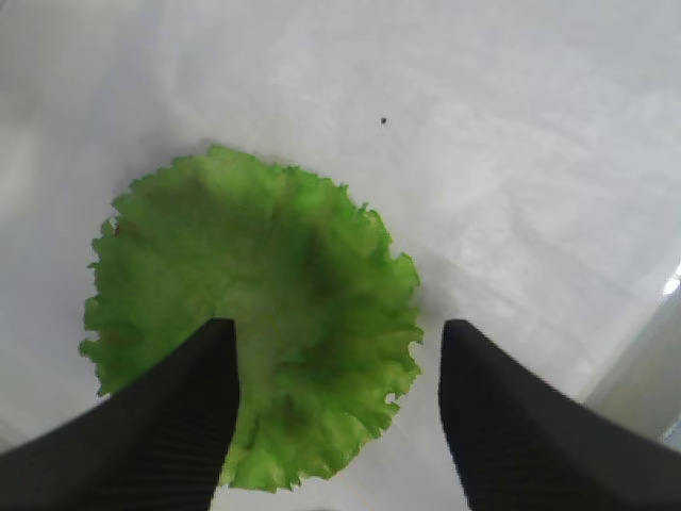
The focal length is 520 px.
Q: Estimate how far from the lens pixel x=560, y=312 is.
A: About 17.5 cm
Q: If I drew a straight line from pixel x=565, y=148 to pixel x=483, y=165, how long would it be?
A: About 2.6 cm
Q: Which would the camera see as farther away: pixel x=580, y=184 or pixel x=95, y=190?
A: Pixel x=95, y=190
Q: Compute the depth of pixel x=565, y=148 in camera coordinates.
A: About 16.9 cm
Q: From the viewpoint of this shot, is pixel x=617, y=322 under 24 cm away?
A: Yes
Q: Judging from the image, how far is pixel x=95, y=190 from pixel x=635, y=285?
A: About 19.4 cm
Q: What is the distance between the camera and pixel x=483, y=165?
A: About 17.4 cm
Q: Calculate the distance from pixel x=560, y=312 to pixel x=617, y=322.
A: About 1.8 cm
